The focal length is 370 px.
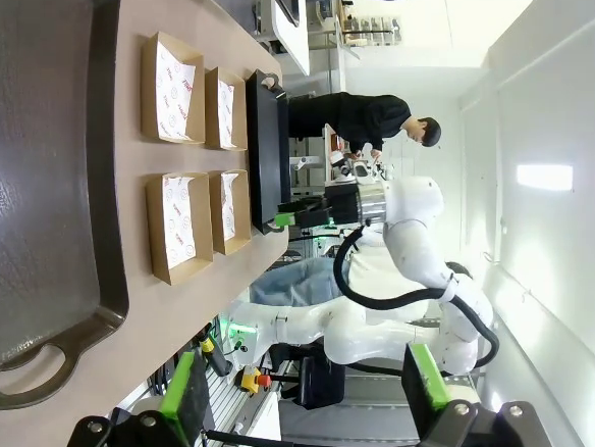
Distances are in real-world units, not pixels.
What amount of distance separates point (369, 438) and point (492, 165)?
3444mm

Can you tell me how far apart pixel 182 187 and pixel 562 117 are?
3.221 meters

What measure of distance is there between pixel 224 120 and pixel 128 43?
0.296 meters

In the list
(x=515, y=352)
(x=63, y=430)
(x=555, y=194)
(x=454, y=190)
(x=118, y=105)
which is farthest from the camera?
(x=454, y=190)

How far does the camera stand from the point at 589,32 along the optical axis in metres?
1.890

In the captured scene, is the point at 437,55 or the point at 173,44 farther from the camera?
the point at 437,55

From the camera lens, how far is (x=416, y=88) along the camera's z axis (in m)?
4.240

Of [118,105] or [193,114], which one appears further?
[193,114]

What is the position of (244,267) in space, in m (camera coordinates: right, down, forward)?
(-0.115, 0.095, 0.784)

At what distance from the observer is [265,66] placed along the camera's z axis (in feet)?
3.079

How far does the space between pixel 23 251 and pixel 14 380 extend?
11.2cm

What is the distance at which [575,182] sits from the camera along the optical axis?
2361mm

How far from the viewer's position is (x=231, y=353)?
1.000m

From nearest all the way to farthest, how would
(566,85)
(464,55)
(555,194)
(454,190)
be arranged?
(566,85) → (555,194) → (464,55) → (454,190)

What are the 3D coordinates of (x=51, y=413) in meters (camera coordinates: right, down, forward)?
(-0.234, 0.178, 0.261)

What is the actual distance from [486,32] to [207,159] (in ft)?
15.063

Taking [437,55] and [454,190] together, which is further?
[454,190]

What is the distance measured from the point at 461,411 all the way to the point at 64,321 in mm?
346

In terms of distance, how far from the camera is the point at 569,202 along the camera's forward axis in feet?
8.080

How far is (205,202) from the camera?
1.892 ft

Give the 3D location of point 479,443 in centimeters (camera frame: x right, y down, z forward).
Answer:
(5.2, 6.2, 8.3)

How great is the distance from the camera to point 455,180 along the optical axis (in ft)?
14.814

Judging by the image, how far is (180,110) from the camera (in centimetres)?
52.3
